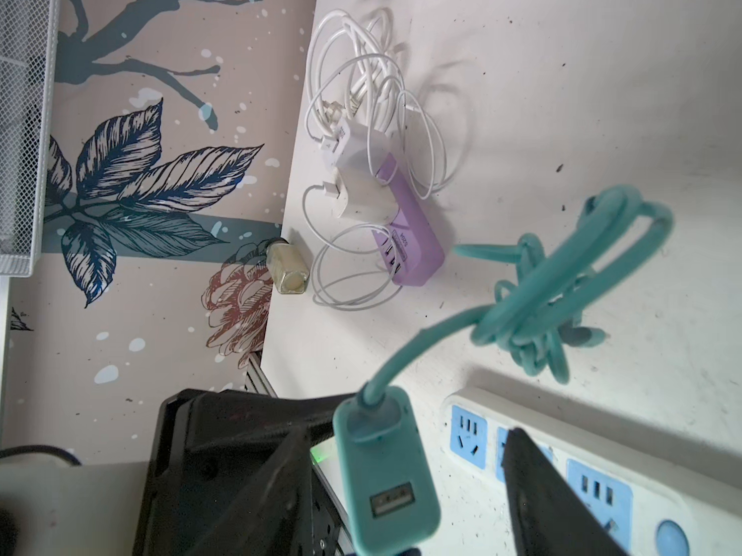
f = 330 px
Find the gripper displacement, left-right and up-down in the camera view, that aligns it with the white power strip seen at column 666, row 511. Don't use digits. Answer: Right thirteen centimetres / down nine centimetres
Estimate the distance from the fingertips to the teal plug seen at column 385, row 470. Don't use digits. Answer: One centimetre
Find the distance between the white power strip seen at column 666, row 511 and the camera. Don't use digits. Answer: Sixteen centimetres
